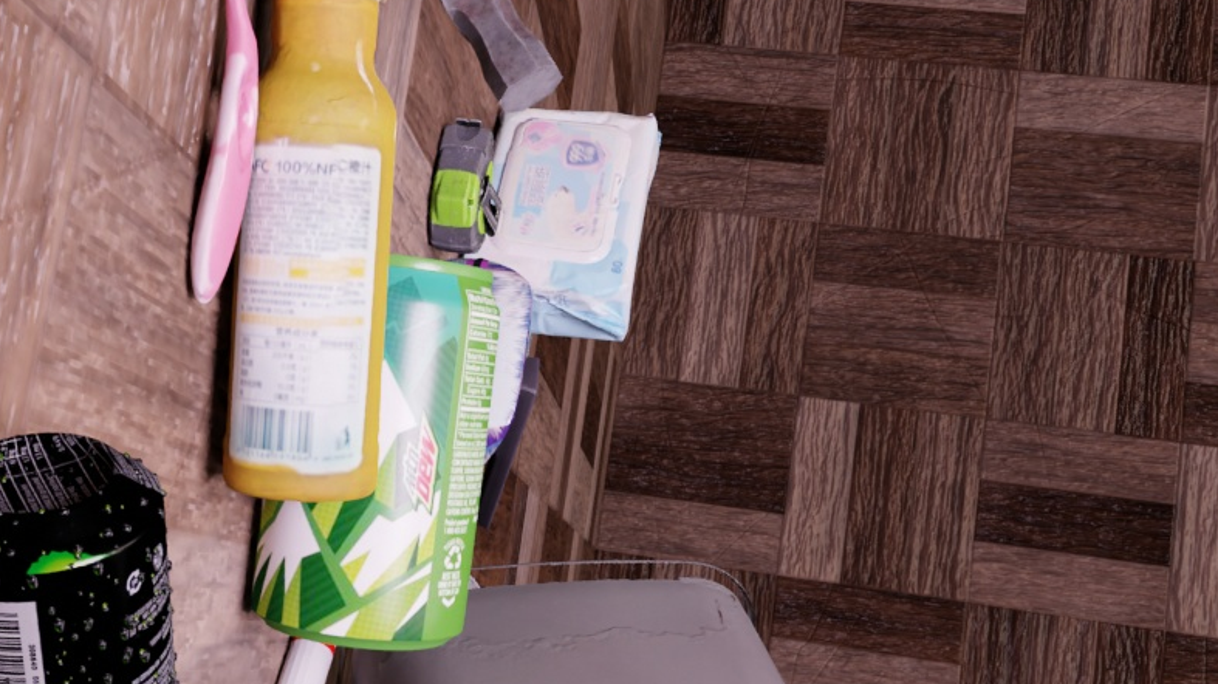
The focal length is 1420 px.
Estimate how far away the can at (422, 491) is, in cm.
54.9
